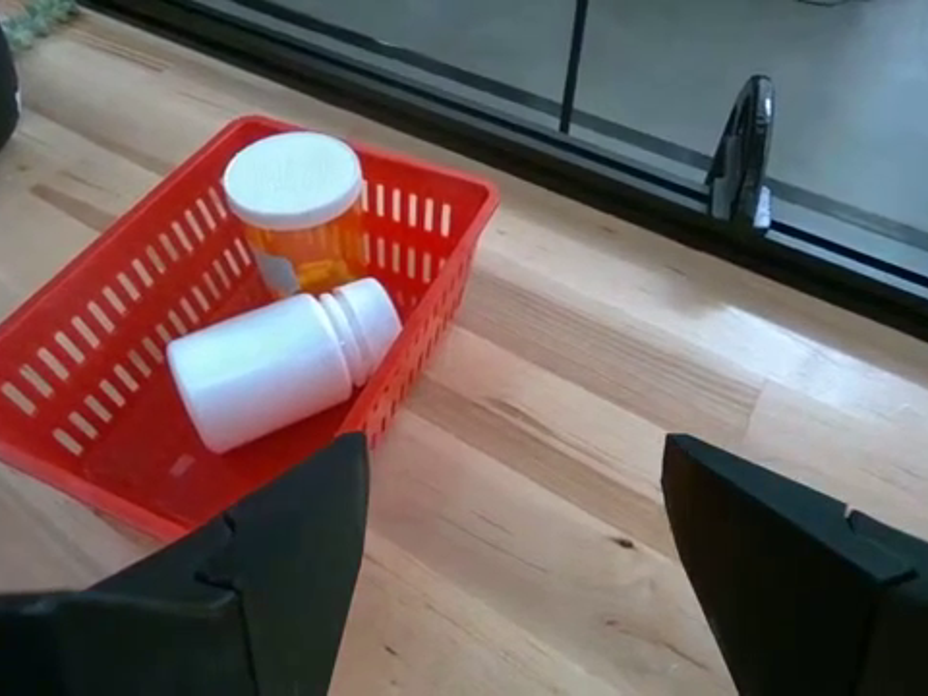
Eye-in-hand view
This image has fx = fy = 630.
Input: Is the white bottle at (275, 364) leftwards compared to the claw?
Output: Yes.
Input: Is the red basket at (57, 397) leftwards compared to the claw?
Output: Yes.
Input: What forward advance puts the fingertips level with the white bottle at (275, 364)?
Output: 8.7 cm.
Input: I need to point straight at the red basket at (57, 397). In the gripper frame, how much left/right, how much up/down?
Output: 14.1 cm left and 2.9 cm down.
